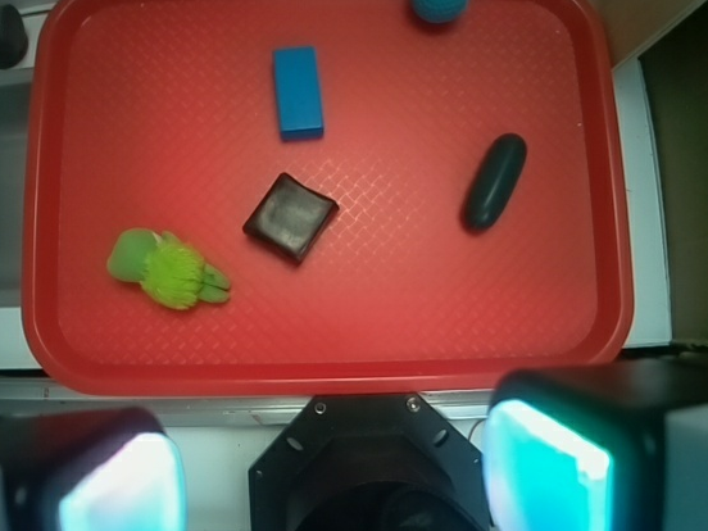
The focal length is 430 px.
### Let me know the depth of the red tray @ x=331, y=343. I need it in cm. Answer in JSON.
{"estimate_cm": 27.8}

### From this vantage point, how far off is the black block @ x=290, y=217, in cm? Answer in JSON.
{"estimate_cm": 26.3}

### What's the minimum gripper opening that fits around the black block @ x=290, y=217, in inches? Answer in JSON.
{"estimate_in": 1.6}

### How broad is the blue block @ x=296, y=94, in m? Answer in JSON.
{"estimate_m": 0.030}

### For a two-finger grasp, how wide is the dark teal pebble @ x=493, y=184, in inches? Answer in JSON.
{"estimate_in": 1.0}

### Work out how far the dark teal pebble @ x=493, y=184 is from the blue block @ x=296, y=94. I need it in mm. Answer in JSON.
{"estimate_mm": 141}

